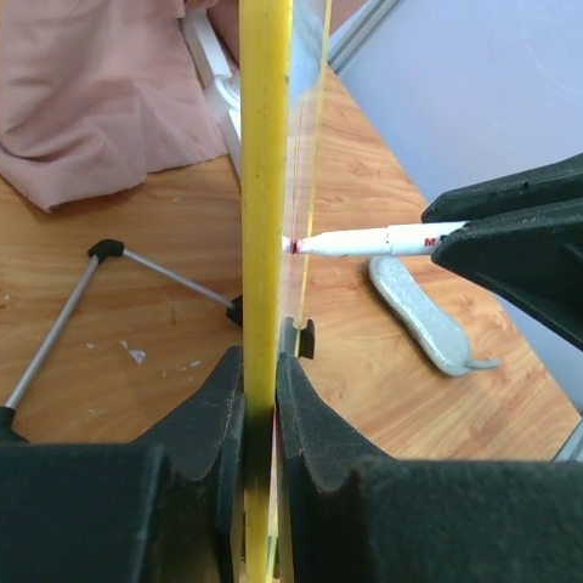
Is the white marker at pixel 371,241 on the gripper's line, within 2 inches?
Options: No | Yes
Yes
How far off is the white marker at pixel 371,241 from whoever took this picture?
Options: 6.4 inches | 12.9 inches
6.4 inches
